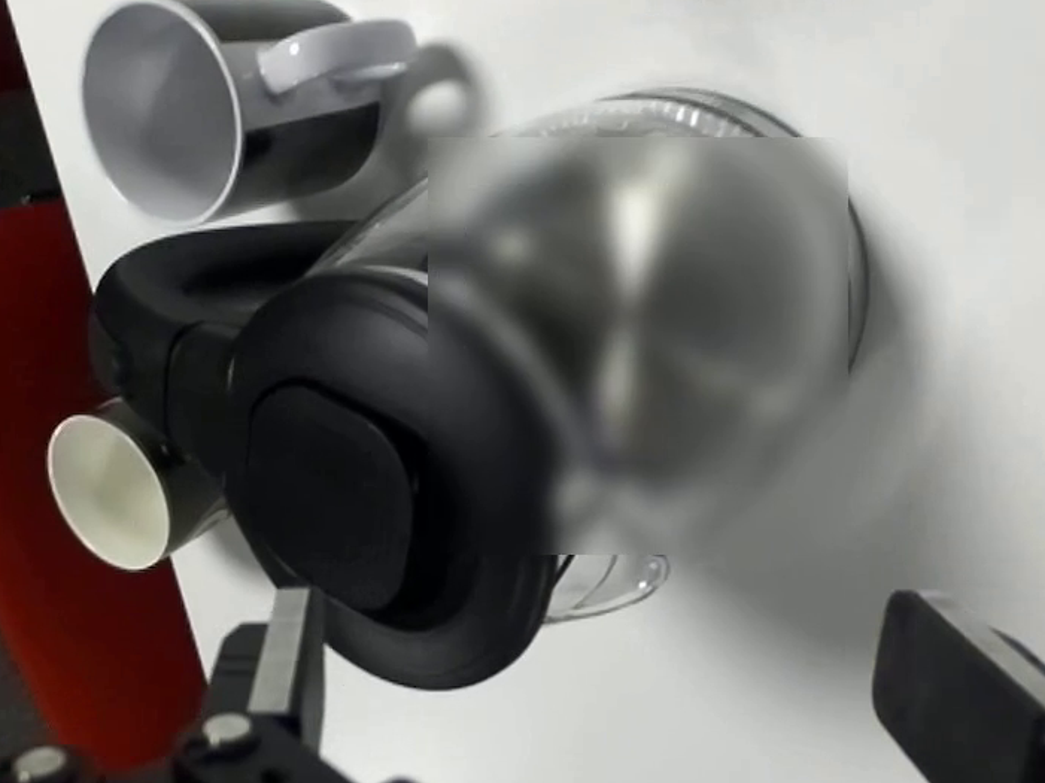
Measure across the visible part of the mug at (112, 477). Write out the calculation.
Real span ≈ 9.4 cm
Edge pixels: (58, 424), (181, 546)
Span in pixels = √((181 − 58)² + (546 − 424)²) = 173 px
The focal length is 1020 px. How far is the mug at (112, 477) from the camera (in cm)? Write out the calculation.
Depth = focal length × real span / span in pixels = 1020 × 9.4 / 173 = 55.4 cm
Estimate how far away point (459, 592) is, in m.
0.249
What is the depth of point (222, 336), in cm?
27.6
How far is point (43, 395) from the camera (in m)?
0.730
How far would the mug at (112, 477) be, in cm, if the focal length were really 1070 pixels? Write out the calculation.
Depth = focal length × real span / span in pixels = 1070 × 9.4 / 173 = 58.1 cm
